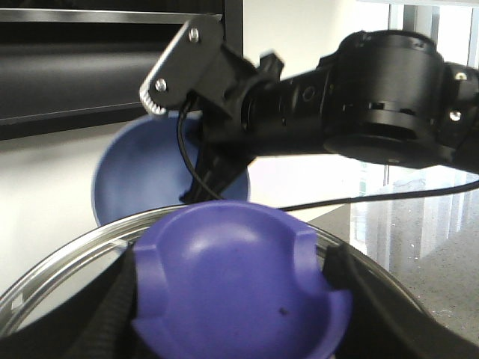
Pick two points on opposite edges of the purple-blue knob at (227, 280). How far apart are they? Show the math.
Real size ≈ 5.3 cm
Opposite edges: (137, 280), (325, 280)
Size in pixels = 325 − 137 = 188 px
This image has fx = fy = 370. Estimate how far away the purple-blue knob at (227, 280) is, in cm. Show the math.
Depth = focal length × real size / size in pixels = 370 × 5.3 / 188 = 10.4 cm
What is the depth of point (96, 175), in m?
0.316
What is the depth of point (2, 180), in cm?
45.8
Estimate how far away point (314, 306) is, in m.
0.100
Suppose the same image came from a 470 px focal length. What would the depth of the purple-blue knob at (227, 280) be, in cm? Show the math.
Depth = focal length × real size / size in pixels = 470 × 5.3 / 188 = 13.2 cm
